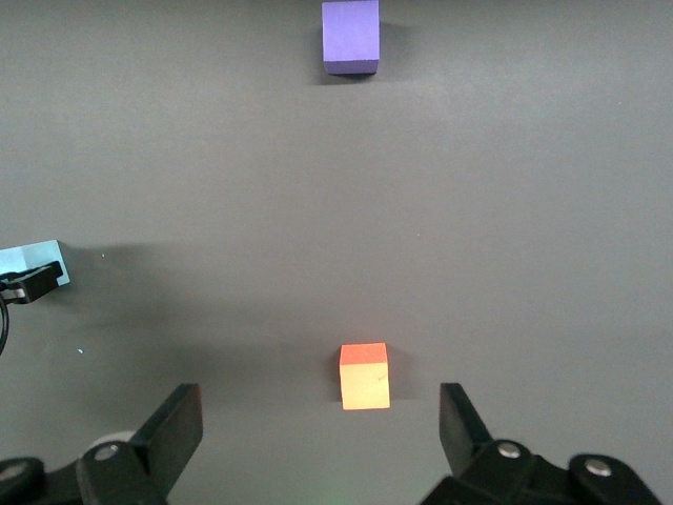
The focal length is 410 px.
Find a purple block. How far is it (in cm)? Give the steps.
Location: (350, 38)
Opposite edges: (322, 37), (379, 37)
Span in pixels = 379 − 322 = 57 px
Real span ≈ 6.2 cm
Depth = focal length × real span / span in pixels = 410 × 6.2 / 57 = 44.6 cm
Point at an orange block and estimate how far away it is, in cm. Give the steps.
Location: (363, 377)
Opposite edges: (362, 344), (366, 409)
Span in pixels = √((366 − 362)² + (409 − 344)²) = 65 px
Real span ≈ 8.3 cm
Depth = focal length × real span / span in pixels = 410 × 8.3 / 65 = 52.4 cm
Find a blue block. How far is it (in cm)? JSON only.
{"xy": [38, 263], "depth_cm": 52.1}
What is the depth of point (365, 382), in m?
0.515
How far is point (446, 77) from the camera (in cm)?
49.3
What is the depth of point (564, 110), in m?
0.494
